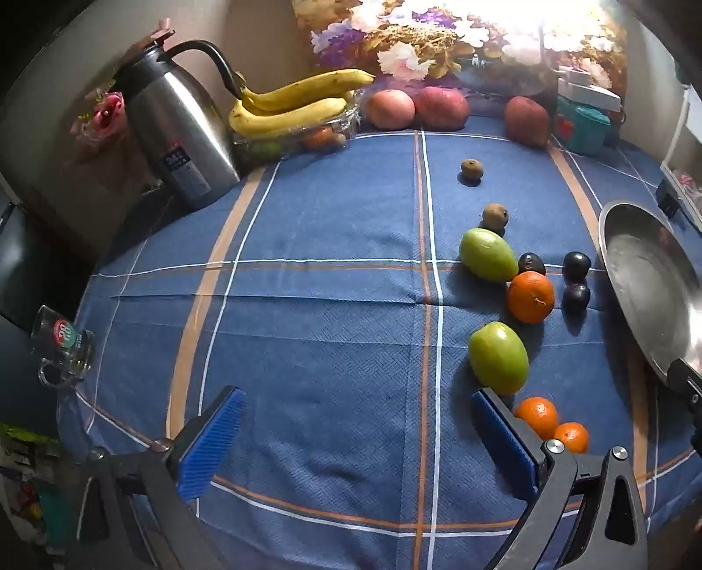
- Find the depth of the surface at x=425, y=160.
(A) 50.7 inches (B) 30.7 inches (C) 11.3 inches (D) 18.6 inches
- (C)
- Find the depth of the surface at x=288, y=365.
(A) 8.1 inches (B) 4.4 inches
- (A)
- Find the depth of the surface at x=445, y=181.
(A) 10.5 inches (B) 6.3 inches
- (A)
